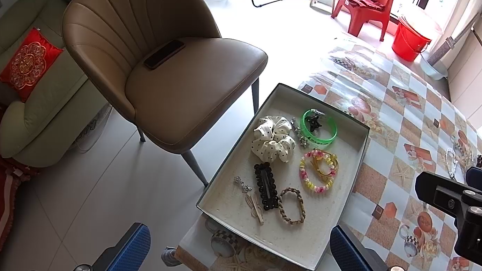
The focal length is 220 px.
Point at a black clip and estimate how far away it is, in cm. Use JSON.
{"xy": [266, 186], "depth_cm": 35.6}
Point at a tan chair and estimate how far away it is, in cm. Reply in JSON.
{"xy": [166, 71], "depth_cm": 67.2}
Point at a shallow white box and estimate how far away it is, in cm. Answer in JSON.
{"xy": [309, 256], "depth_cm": 31.7}
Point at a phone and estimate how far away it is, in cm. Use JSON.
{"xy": [165, 54], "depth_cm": 70.3}
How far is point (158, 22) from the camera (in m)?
0.678
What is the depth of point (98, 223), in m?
0.923
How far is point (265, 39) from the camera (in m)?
1.382
